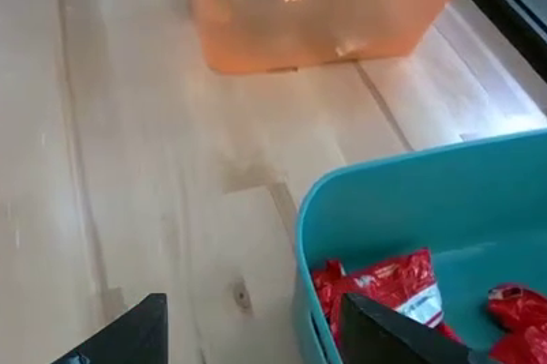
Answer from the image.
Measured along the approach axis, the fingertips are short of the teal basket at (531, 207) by 13.3 centimeters.
